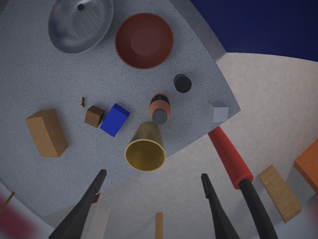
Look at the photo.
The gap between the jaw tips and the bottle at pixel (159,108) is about 0.162 m.
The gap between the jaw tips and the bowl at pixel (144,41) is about 0.293 m.
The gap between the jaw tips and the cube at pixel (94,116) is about 0.267 m.
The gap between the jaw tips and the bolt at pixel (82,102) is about 0.319 m.
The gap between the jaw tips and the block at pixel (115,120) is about 0.250 m.
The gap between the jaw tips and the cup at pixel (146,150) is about 0.243 m.
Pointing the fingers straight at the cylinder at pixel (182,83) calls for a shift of 0.049 m to the right and 0.065 m up.
